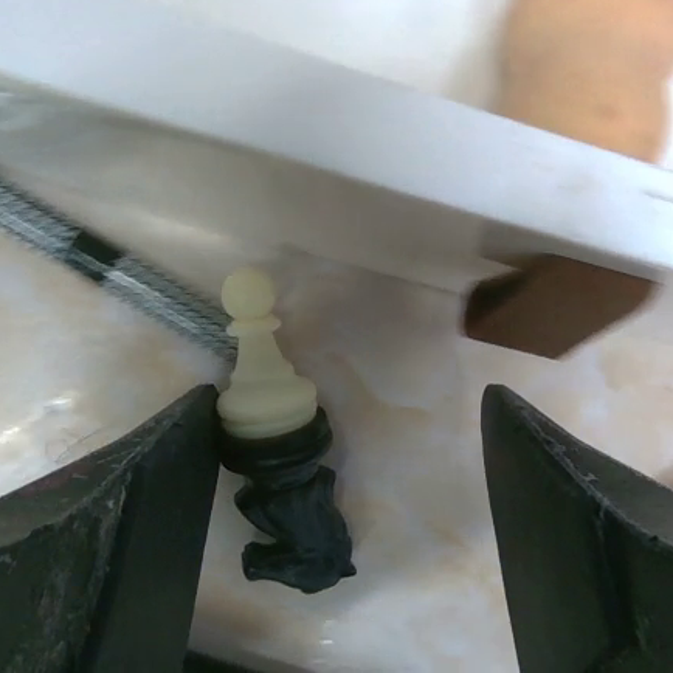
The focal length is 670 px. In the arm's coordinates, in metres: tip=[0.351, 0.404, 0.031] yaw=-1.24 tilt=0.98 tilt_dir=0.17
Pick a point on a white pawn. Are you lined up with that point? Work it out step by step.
White pawn: pixel (270, 400)
Going straight down, the gripper lands at: (342, 395)
Offset right in the picture: about -0.019 m
Offset up in the picture: about 0.000 m
Picture right, in the arm's axes = (cos(yaw), sin(yaw)) = (cos(-1.24), sin(-1.24)) = (0.325, -0.946)
Picture up, in the arm's axes = (-sin(yaw), cos(yaw)) = (0.946, 0.325)
Move = offset right * picture right + offset up * picture up = -0.019 * (0.325, -0.946) + 0.000 * (0.946, 0.325) = (-0.006, 0.018) m
New position = tip + move = (0.351, 0.404) + (-0.006, 0.018) = (0.345, 0.422) m
Length of the move = sqrt((-0.006)^2 + 0.018^2) = 0.019 m
Lined up (within 0.02 m)? 0.019 < 0.02, so yes
